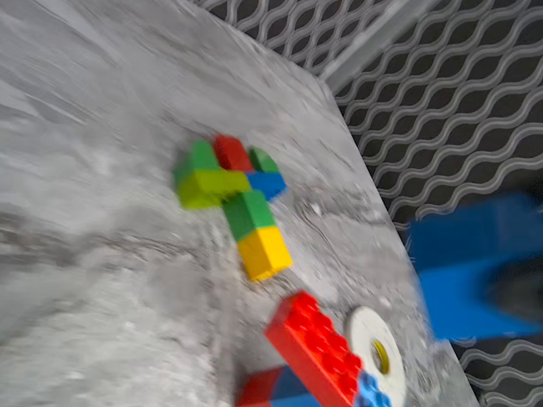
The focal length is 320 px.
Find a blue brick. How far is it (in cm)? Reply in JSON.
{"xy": [292, 402], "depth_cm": 20.9}
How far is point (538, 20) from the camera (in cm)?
54.8
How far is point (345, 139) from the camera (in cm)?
69.4
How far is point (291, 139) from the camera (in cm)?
50.1
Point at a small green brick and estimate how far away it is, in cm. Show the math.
Location: (248, 213)
Edges: (228, 221), (269, 205)
Size in pixels = sqrt((269 - 228)^2 + (221 - 205)^2) = 44 px
Real size ≈ 4.2 cm
Distance from the camera = focal length * real size / size in pixels = 320 * 4.2 / 44 = 30.5 cm
